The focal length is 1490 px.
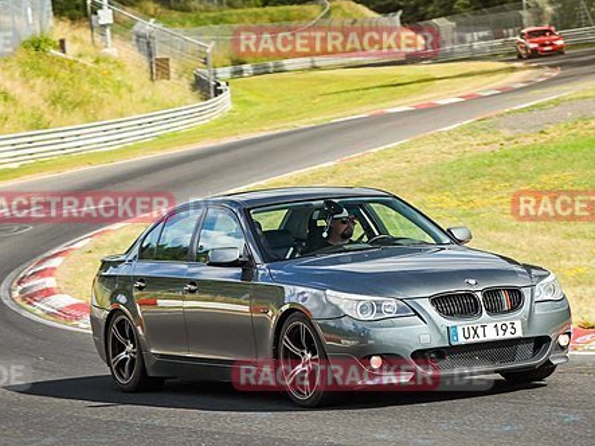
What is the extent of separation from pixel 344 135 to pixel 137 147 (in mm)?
7122

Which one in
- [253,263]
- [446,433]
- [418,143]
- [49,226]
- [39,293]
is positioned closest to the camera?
[446,433]

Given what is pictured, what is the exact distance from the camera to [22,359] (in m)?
14.3

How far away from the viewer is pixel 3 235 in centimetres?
2803

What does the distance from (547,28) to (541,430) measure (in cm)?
6234

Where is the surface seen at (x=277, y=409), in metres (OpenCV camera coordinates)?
(-0.13, 1.24, 9.92)

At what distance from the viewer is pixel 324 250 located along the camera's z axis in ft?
34.3

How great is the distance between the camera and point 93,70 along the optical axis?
53293mm

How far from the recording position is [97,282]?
12.4 m

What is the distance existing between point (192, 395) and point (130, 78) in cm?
4458

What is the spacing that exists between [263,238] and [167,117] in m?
37.2

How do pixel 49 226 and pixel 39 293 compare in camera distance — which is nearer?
pixel 39 293

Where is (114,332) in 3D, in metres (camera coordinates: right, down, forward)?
(-1.46, 0.88, 12.01)

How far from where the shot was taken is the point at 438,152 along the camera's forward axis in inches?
1348

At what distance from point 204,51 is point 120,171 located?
99.1 ft

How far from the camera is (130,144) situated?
44487 mm

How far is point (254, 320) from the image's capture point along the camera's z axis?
10.2 metres

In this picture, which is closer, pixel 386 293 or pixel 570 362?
pixel 386 293

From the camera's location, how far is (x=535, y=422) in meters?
8.59

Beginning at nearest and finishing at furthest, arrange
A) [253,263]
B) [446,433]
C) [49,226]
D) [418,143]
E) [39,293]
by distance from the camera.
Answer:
[446,433] → [253,263] → [39,293] → [49,226] → [418,143]

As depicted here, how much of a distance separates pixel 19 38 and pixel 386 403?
43.1 meters

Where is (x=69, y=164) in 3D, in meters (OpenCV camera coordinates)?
(-5.99, -1.53, 39.43)
